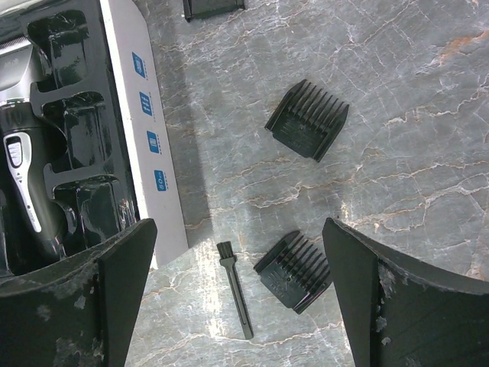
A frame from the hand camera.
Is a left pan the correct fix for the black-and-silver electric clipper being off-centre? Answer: yes
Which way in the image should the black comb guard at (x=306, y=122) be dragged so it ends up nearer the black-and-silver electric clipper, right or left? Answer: left
